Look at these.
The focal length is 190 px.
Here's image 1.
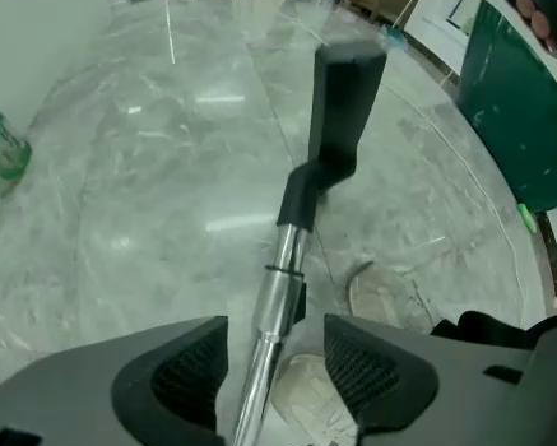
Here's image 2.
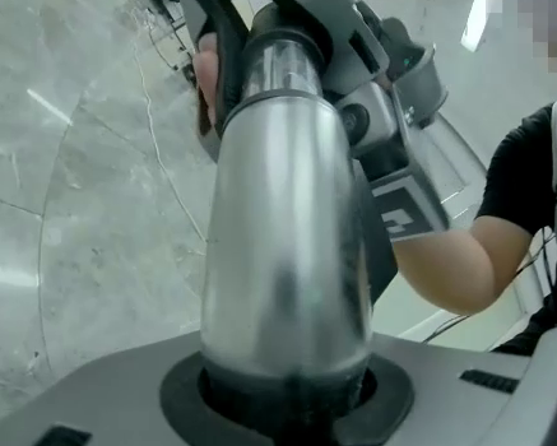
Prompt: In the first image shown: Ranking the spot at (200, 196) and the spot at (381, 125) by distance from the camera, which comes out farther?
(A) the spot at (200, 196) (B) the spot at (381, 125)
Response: (B)

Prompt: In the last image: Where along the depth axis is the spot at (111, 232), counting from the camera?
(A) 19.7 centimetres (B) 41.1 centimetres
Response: (B)

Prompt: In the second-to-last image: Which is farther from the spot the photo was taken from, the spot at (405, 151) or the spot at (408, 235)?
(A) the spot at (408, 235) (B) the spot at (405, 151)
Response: (B)

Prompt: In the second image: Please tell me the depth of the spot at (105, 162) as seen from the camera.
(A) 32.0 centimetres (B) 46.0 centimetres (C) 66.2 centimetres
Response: (B)

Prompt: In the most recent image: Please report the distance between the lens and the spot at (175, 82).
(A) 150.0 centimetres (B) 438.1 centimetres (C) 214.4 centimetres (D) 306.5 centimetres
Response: (A)

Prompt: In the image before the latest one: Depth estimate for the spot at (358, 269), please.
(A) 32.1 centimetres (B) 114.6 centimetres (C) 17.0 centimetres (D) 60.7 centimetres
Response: (A)

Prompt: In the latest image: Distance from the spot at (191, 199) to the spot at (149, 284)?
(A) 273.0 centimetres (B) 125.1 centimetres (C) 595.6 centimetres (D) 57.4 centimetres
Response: (D)

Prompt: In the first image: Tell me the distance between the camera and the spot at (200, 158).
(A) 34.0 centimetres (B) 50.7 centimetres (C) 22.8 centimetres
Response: (A)

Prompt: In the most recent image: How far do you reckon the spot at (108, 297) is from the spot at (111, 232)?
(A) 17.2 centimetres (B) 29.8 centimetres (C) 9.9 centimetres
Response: (A)

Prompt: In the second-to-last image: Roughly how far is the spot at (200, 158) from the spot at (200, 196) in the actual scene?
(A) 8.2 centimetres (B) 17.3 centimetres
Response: (A)

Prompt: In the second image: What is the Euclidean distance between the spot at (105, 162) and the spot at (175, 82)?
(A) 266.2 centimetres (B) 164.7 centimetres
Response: (B)

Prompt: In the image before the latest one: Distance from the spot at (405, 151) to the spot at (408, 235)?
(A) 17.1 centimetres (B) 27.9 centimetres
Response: (B)

